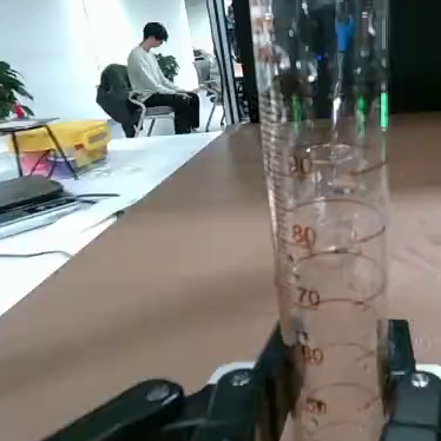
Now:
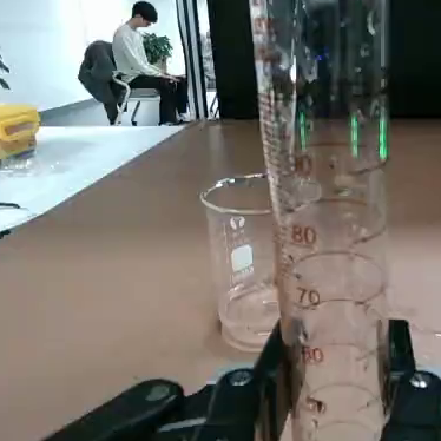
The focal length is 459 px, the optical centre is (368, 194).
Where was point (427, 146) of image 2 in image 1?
[438, 132]
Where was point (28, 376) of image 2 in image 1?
[189, 285]
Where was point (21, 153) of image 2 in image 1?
[98, 160]
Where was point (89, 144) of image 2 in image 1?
[144, 151]
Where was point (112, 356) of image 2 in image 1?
[239, 273]
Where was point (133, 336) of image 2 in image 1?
[249, 262]
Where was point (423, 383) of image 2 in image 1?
on the gripper
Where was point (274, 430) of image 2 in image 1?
on the gripper
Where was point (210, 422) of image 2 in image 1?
on the gripper
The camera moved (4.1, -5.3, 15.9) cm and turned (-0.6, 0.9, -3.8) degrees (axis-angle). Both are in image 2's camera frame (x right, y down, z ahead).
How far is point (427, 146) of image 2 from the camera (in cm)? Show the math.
Same point in image 1: (438, 132)
Lens distortion: small
Without the rotation = (438, 132) rotated by (0.6, -0.9, 3.8) degrees = (435, 132)
Disparity in y = 132 - 146 = -14 px
Pixels from centre = 132 - 194 = -62 px
Depth = (focal length * move down - pixels from centre * move ahead) / disparity = (459 * (-5.3) - (-62) * 15.9) / (-14) = (-2432.7 - (-985.8)) / (-14) = -1446.9 / (-14) = 103.4 cm
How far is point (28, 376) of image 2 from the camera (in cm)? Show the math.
Same point in image 1: (189, 285)
Lens distortion: small
Without the rotation = (189, 285) rotated by (0.6, -0.9, 3.8) degrees = (175, 268)
Disparity in x = 175 - 28 = 147 px
Pixels from centre = 175 - 368 = -193 px
Depth = (focal length * move right - pixels from centre * move ahead) / disparity = (459 * 4.1 - (-193) * 15.9) / 147 = (1881.9 - (-3068.7)) / 147 = 4950.6 / 147 = 33.7 cm
